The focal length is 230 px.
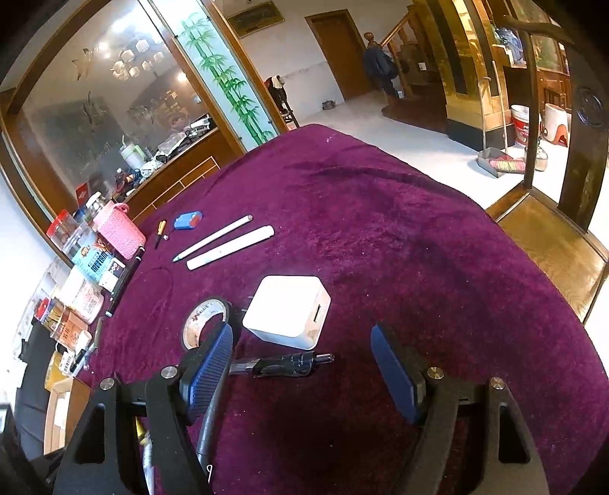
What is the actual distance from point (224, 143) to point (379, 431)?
120.9cm

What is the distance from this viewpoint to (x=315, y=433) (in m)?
0.109

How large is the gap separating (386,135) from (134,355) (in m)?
2.564

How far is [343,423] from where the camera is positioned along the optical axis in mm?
108

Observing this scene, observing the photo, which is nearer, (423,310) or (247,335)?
(423,310)

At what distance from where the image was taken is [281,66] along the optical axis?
298.4cm

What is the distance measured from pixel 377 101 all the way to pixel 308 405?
4225 millimetres

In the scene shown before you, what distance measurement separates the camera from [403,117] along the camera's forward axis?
2.132 meters

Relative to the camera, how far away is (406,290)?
146 millimetres

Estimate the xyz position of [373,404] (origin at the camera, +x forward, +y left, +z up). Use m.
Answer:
(0.108, -0.040, -0.079)

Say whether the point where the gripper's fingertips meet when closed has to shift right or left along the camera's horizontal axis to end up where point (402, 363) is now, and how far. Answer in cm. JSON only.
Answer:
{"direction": "right", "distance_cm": 3.7}

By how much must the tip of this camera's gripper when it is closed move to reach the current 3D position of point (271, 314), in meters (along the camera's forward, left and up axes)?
(0.025, 0.021, 0.002)

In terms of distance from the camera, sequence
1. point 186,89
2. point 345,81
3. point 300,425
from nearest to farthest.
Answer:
point 300,425, point 186,89, point 345,81

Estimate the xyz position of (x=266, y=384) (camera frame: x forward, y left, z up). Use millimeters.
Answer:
(144, 23, -83)

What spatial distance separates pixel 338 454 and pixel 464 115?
2125 millimetres

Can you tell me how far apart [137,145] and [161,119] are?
21.4 cm

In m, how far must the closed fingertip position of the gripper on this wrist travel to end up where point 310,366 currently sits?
0.028

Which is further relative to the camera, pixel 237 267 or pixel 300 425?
pixel 237 267

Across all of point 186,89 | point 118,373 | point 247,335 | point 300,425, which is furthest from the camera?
point 186,89

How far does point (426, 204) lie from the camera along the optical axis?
7.05 inches

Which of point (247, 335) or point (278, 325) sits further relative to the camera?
point (247, 335)

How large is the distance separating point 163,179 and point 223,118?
425mm

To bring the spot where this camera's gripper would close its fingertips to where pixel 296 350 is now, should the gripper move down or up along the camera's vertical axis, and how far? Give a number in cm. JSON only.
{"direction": "down", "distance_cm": 2.3}

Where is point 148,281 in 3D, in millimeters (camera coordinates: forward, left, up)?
(337, 259, -31)

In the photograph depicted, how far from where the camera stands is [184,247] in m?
0.351

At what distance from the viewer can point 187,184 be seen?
1.048m

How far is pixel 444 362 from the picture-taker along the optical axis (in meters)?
0.104
